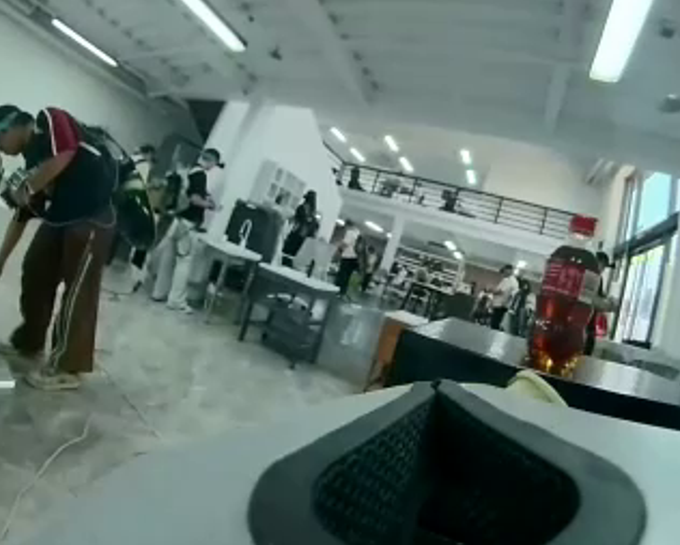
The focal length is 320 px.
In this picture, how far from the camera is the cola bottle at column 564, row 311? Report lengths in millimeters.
Looks like 266 mm.

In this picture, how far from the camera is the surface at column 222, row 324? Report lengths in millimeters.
Looks like 3379 mm.

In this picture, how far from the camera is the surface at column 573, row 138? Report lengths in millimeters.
Looks like 2126 mm.

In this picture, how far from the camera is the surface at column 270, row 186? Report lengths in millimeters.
Looks like 4318 mm.

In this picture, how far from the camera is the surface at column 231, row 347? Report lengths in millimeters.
Looks like 2880 mm.

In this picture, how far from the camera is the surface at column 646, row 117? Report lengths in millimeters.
Looks like 1651 mm.

